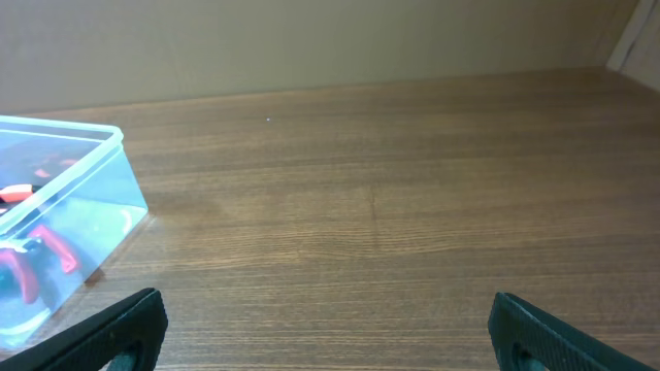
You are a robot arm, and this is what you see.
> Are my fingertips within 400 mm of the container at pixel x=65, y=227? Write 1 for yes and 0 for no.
1
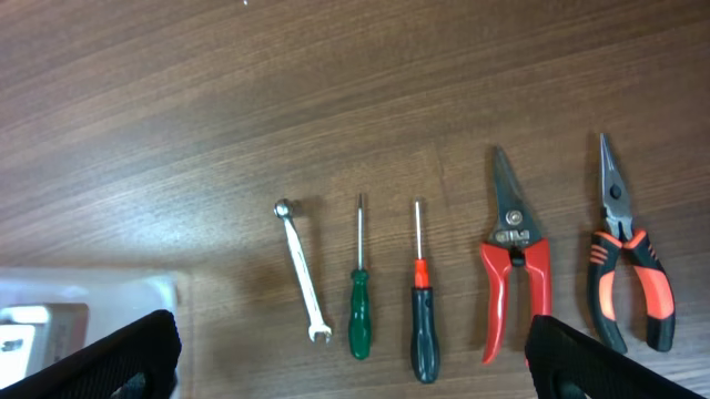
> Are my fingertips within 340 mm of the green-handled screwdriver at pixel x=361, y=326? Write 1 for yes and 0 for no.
1
